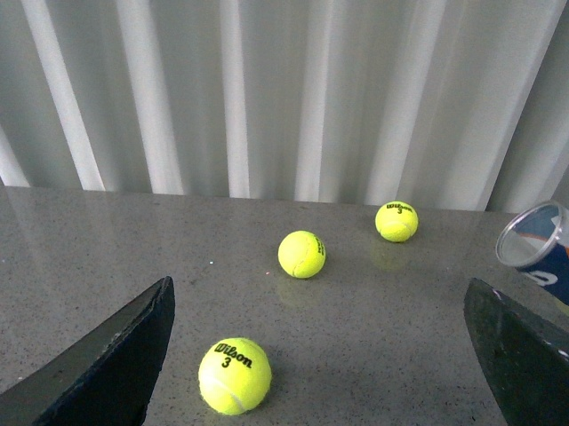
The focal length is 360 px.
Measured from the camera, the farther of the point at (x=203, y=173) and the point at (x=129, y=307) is the point at (x=203, y=173).
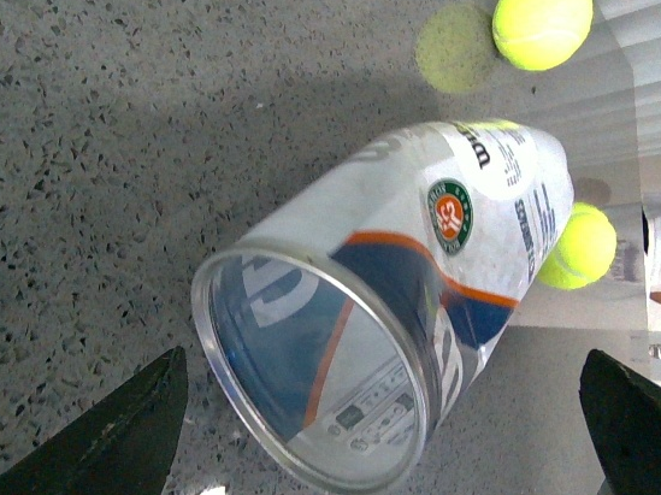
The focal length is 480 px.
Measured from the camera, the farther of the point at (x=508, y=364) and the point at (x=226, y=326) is the point at (x=508, y=364).
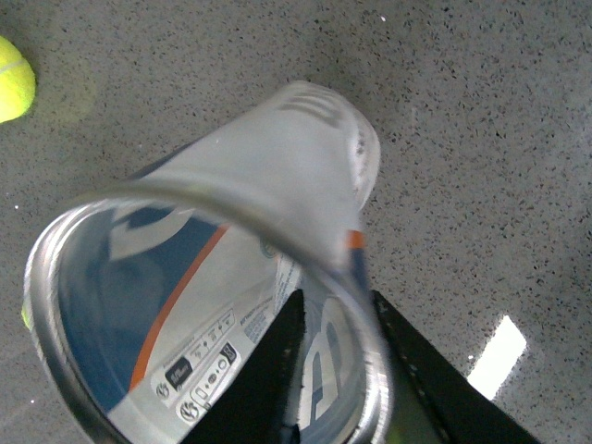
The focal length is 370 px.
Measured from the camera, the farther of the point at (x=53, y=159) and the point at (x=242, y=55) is the point at (x=53, y=159).
